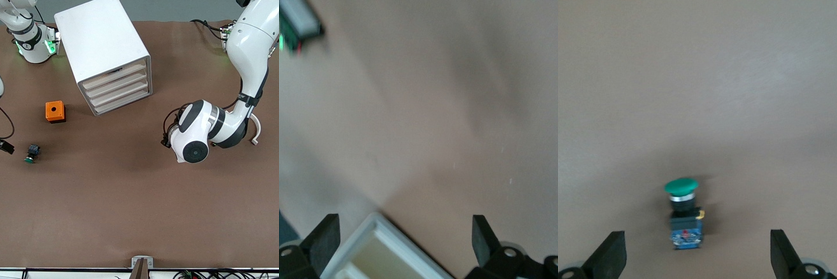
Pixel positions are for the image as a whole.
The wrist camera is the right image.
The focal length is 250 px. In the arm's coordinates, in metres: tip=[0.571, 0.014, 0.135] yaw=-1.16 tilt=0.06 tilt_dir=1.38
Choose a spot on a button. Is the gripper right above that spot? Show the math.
Button: pixel (685, 214)
Spot straight below the gripper: (710, 183)
Error right in the image ≈ -0.029 m
Error up in the image ≈ -0.032 m
Image right, in the arm's axes = (cos(yaw), sin(yaw)) = (cos(-1.16), sin(-1.16)) = (0.399, -0.917)
Image up, in the arm's axes = (-sin(yaw), cos(yaw)) = (0.917, 0.399)
Move = error right × image right + error up × image up = -0.029 × (0.399, -0.917) + (-0.032) × (0.917, 0.399) = (-0.041, 0.014) m
Target = tip + move = (0.571, 0.014) + (-0.041, 0.014) = (0.530, 0.028) m
Distance to move = √((-0.041)² + 0.014²) = 0.043 m
Lined up (within 0.02 m)? 0.043 ≥ 0.02, so no
